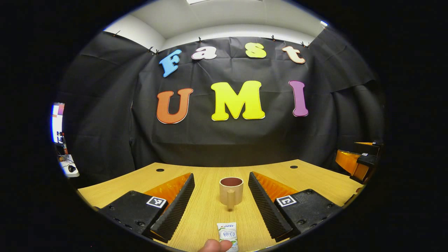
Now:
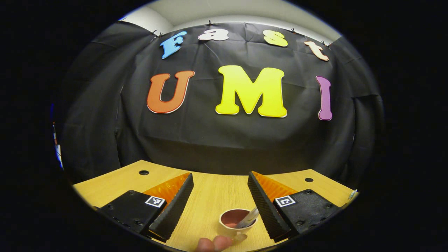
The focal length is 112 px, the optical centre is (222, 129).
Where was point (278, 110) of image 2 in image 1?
[258, 113]
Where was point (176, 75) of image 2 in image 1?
[178, 92]
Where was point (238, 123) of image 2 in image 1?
[229, 126]
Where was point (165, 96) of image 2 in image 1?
[171, 109]
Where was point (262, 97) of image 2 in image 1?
[245, 105]
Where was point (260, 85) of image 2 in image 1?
[243, 96]
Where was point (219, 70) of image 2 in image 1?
[212, 87]
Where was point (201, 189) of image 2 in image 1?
[206, 174]
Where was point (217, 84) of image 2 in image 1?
[211, 98]
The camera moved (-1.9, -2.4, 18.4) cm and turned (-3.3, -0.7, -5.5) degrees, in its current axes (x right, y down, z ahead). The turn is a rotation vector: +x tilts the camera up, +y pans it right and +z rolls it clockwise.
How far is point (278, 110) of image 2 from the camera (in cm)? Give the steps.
Same point in image 1: (258, 113)
Lens distortion: too large to triangulate
Depth by eye ~ 47.6 cm
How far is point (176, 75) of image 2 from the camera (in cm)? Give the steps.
Same point in image 1: (178, 92)
Lens distortion: too large to triangulate
Depth by eye ~ 52.8 cm
